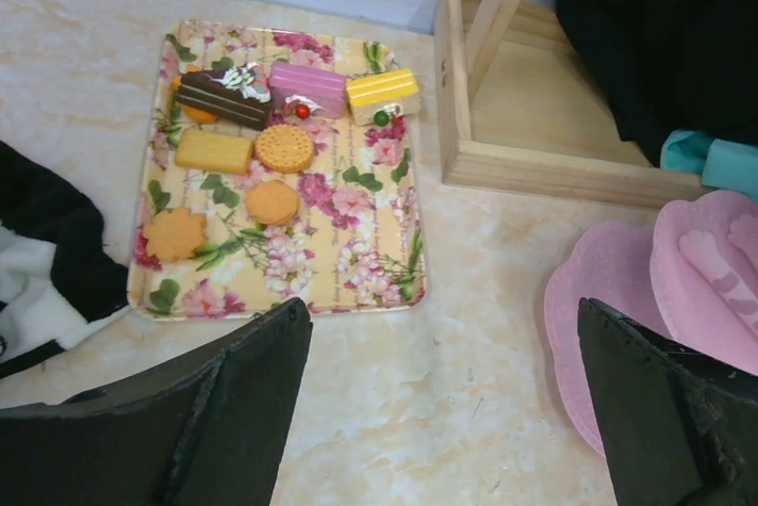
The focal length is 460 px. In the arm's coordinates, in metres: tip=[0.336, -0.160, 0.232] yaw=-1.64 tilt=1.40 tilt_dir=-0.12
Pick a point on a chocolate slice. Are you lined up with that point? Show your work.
Chocolate slice: at (230, 91)
Spot straight below the gripper: (361, 422)
Error right in the image ≈ -0.134 m
Error up in the image ≈ 0.236 m
Image right, in the arm's axes = (cos(yaw), sin(yaw)) = (cos(-1.64), sin(-1.64)) = (-0.069, -0.998)
Image up, in the arm's axes = (-sin(yaw), cos(yaw)) = (0.998, -0.069)
Move = error right * image right + error up * image up = -0.134 * (-0.069, -0.998) + 0.236 * (0.998, -0.069) = (0.245, 0.117) m
Target = tip + move = (0.336, -0.160) + (0.245, 0.117) = (0.581, -0.043) m
Length of the move = sqrt(0.245^2 + 0.117^2) = 0.272 m
Lined up (within 0.02 m)? 0.272 >= 0.02, so no
